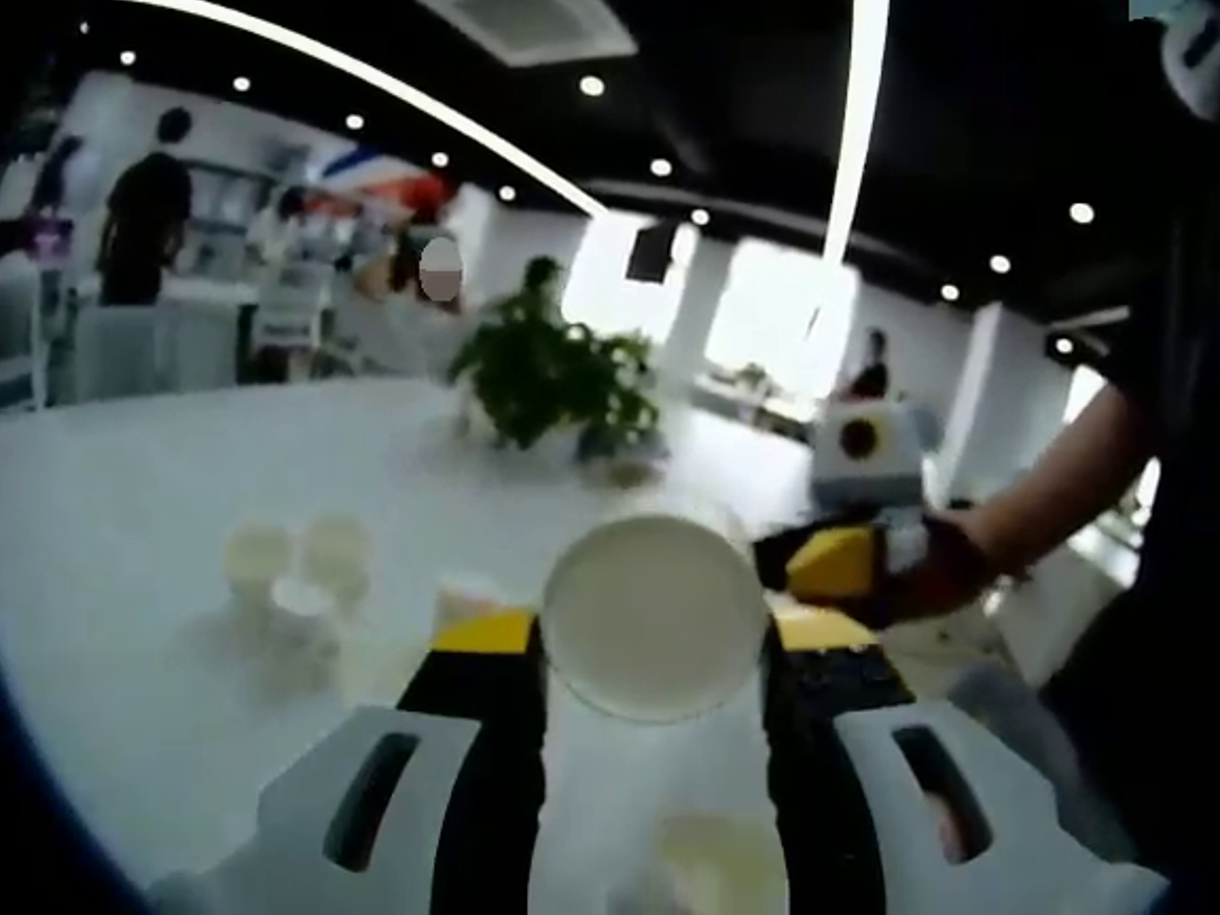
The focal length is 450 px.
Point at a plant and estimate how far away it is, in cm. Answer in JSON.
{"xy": [543, 375], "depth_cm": 70.9}
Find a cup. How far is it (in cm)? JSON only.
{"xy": [655, 617], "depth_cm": 9.7}
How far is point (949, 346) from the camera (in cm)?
467.5
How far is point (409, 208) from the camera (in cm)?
477.3
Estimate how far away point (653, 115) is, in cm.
330.3
